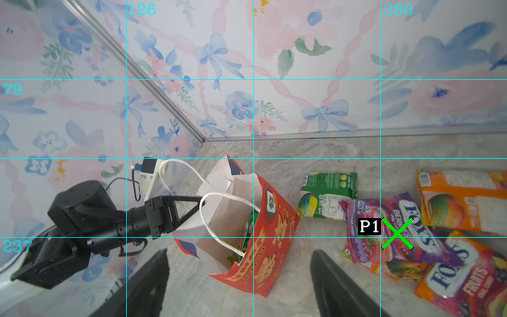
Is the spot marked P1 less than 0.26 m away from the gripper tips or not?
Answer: no
